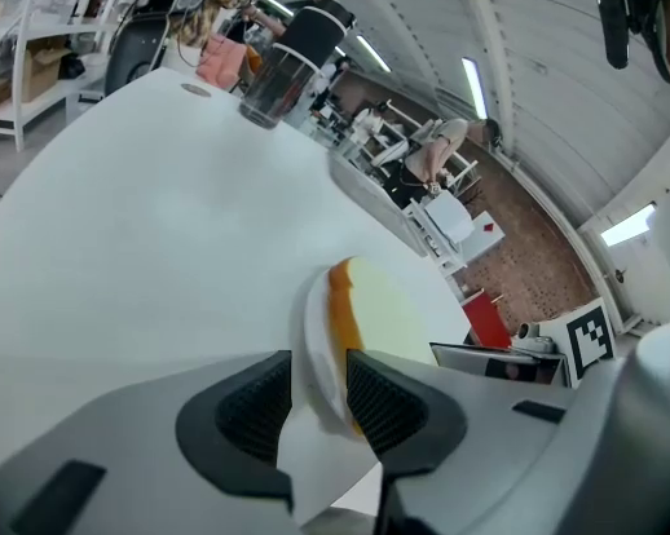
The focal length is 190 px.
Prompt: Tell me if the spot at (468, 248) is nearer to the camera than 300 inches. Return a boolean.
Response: true

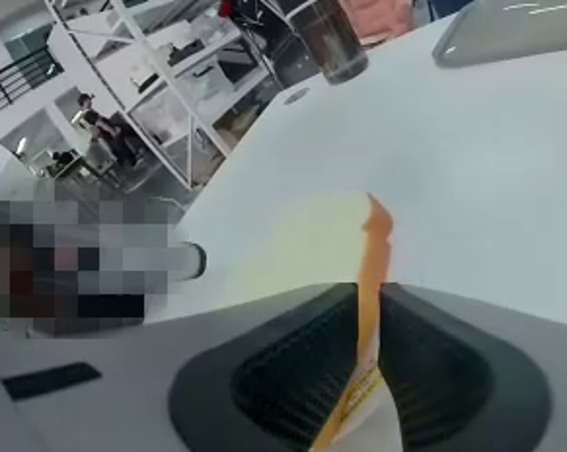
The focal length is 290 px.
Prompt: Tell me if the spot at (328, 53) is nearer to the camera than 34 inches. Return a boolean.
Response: true

